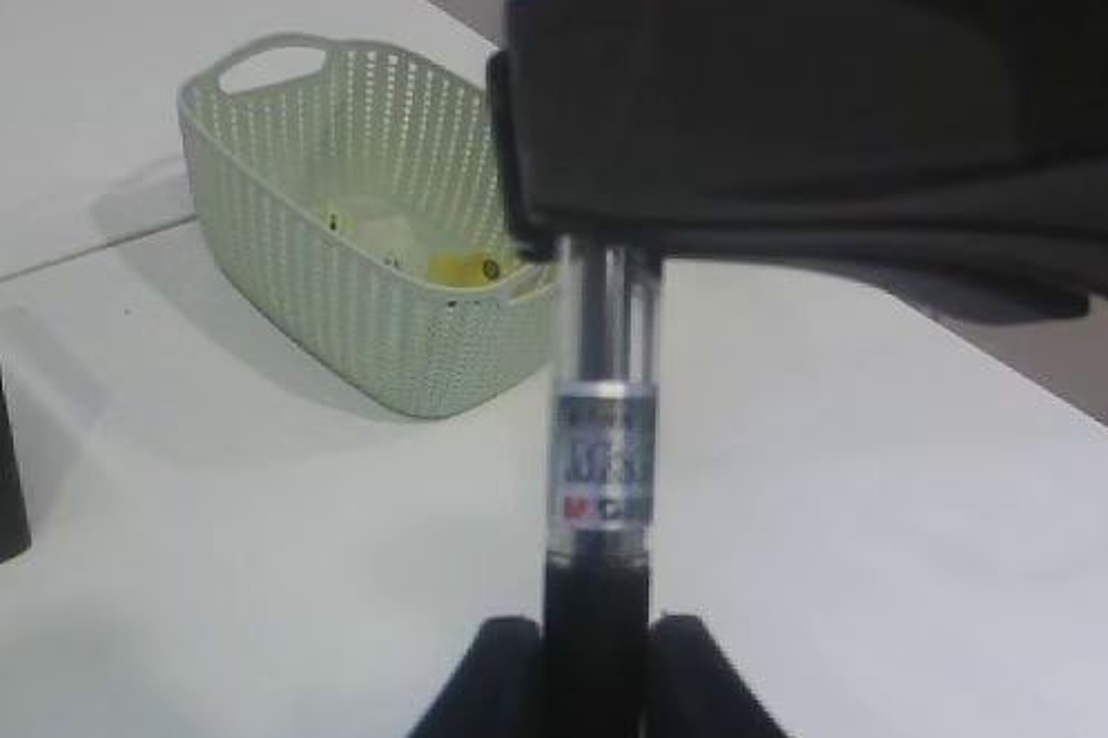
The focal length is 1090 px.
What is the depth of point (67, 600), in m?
0.419
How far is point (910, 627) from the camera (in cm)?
49.6
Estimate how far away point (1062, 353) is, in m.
1.751
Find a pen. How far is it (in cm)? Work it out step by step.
Position in the image: (596, 556)
Edges: (542, 608), (646, 613)
Size in the image = √((646 - 542)² + (613 - 608)²) = 104 px
True size ≈ 1.0 cm
Depth = focal length × true size / size in the image = 1090 × 1.0 / 104 = 10.5 cm
